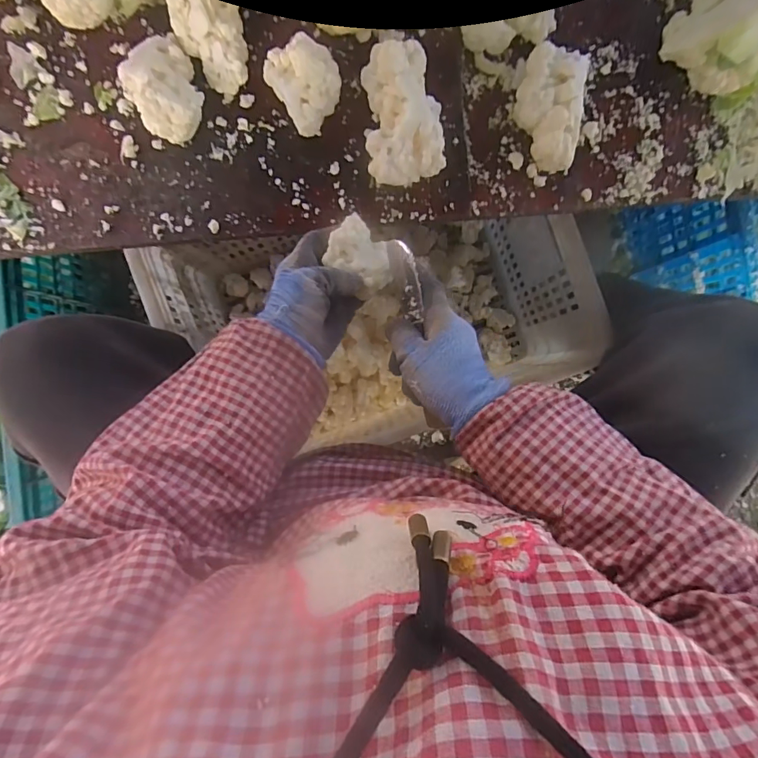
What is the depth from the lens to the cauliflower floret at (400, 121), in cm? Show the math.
Edges: (398, 39), (408, 186)
Physical span across the line of sight: about 13.0 cm
Span in pixels = sqrt((408 - 398)^2 + (186 - 39)^2) = 147 px
Focal length: about 450 px
Depth = focal length * physical span / span in pixels = 450 * 13.0 / 147 = 39.8 cm
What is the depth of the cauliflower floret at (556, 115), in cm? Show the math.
Edges: (559, 47), (539, 173)
Physical span across the line of sight: about 11.5 cm
Span in pixels = sqrt((559 - 539)^2 + (173 - 47)^2) = 128 px
Depth = focal length * physical span / span in pixels = 450 * 11.5 / 128 = 40.4 cm
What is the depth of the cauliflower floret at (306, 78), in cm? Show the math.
Edges: (267, 52), (320, 133)
Physical span across the line of sight: about 8.5 cm
Span in pixels = sqrt((320 - 267)^2 + (133 - 52)^2) = 97 px
Depth = focal length * physical span / span in pixels = 450 * 8.5 / 97 = 39.4 cm
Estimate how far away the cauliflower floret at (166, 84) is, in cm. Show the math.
Edges: (134, 47), (192, 138)
Physical span across the line of sight: about 9.6 cm
Span in pixels = sqrt((192 - 134)^2 + (138 - 47)^2) = 108 px
Depth = focal length * physical span / span in pixels = 450 * 9.6 / 108 = 40.0 cm
